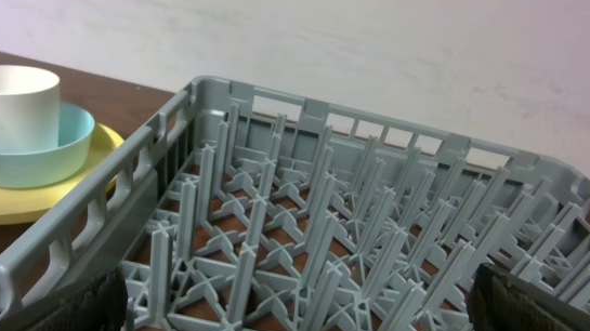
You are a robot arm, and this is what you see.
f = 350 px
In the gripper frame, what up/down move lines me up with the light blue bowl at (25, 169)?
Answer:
57 millimeters down.
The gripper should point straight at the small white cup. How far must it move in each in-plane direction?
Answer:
236 millimeters to the left and 0 millimeters up.
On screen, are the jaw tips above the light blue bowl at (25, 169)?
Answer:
No.
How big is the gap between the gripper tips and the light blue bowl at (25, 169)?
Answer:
~316 millimeters.
